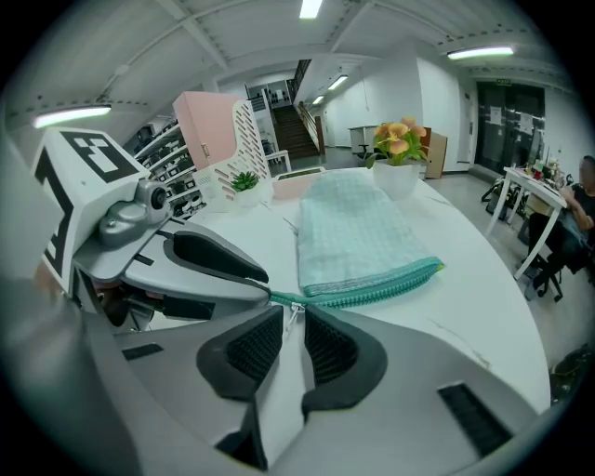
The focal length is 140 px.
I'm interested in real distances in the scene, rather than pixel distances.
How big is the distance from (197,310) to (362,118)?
185.36 inches

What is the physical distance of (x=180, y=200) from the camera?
2668 millimetres

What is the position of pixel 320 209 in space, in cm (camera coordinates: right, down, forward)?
(3.4, -3.6, 18.5)

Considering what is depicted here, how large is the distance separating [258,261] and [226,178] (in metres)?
0.280

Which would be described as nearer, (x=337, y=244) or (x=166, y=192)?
(x=337, y=244)

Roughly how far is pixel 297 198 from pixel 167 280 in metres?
0.297

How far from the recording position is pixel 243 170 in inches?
15.26

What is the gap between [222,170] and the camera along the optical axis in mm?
322

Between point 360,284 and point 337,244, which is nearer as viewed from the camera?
point 360,284

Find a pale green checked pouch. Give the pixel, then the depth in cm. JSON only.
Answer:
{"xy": [358, 232], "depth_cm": 14.7}

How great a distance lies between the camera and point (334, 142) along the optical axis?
171.43 inches

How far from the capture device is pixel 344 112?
3299mm

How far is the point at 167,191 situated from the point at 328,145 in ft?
16.544

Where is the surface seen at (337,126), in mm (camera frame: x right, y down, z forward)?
(1383, -3619, 3856)

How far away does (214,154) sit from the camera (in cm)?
29.3

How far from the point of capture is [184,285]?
67mm

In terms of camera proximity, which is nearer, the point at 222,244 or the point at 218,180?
the point at 222,244

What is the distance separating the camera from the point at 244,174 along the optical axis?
1.024 feet
